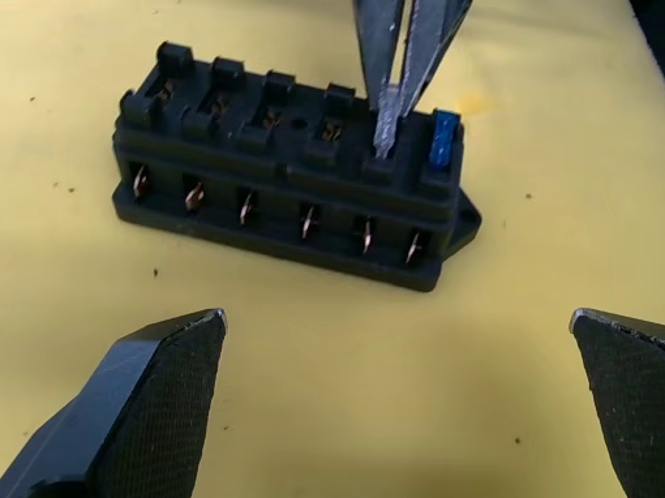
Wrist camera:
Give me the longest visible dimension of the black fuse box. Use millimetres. Around 104 mm.
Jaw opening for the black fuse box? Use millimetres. Around 49 mm.
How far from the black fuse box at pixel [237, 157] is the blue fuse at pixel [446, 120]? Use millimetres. Around 55 mm.
